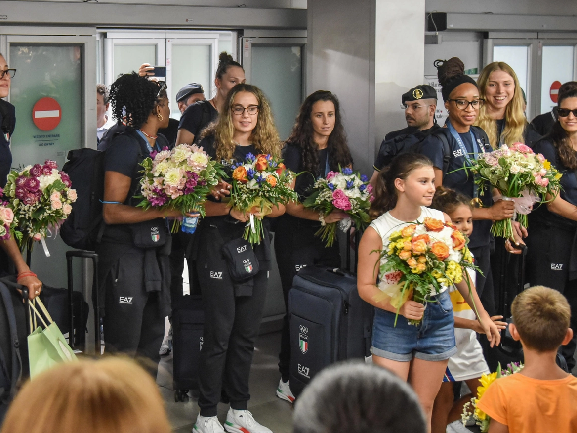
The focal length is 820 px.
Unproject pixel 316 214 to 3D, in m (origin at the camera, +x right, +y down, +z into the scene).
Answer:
(0.17, -0.01, 5.05)

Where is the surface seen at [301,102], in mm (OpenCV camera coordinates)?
(110, -963, 6918)

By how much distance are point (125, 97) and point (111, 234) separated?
30.2 inches

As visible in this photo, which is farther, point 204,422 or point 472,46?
point 472,46

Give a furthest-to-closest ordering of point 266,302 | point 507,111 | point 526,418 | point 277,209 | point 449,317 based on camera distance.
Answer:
point 266,302 → point 507,111 → point 277,209 → point 449,317 → point 526,418

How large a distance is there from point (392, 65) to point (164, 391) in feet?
9.27

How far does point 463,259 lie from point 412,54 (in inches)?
101

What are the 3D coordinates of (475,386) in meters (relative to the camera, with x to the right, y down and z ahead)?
(1.00, 0.91, 4.43)

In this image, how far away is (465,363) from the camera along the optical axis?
14.2 feet

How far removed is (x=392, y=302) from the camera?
3.77m

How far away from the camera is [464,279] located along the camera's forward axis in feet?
13.5

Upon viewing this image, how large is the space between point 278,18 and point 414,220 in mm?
2992

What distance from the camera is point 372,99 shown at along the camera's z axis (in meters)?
5.96

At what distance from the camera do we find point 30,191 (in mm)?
3990

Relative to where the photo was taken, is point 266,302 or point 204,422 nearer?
point 204,422

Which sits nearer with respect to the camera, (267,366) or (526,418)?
(526,418)

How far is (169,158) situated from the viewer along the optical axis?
4324 millimetres

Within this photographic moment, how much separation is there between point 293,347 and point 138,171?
147cm

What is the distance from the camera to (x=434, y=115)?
7.25m

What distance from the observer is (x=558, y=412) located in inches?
120

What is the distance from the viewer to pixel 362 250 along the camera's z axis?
13.1 feet

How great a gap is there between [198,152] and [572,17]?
605cm

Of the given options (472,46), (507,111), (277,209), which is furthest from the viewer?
(472,46)
